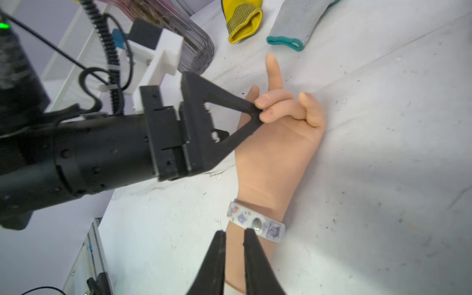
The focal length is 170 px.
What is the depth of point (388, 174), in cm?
13.4
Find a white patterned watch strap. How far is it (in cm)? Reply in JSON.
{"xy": [269, 228], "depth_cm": 14.0}
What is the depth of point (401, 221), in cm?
12.1
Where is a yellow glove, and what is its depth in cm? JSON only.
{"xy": [243, 12], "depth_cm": 30.1}
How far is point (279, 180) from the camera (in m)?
0.153
